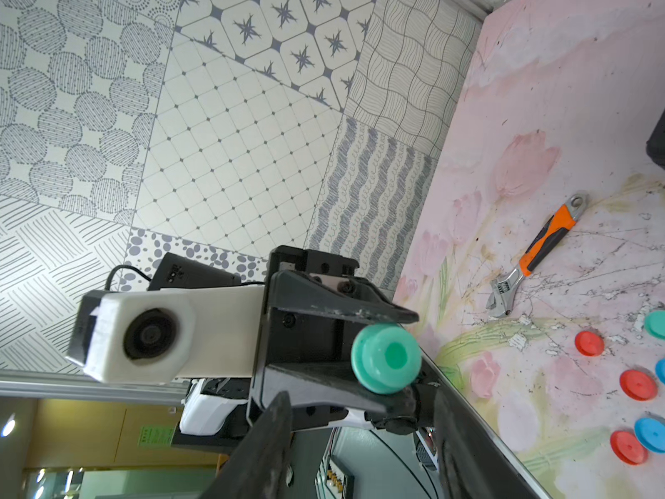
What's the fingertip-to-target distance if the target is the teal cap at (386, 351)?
0.7 inches

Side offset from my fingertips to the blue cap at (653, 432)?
right: 10.8 inches

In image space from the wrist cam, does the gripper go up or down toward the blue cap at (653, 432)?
down

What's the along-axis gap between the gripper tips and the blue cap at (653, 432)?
4.0 inches

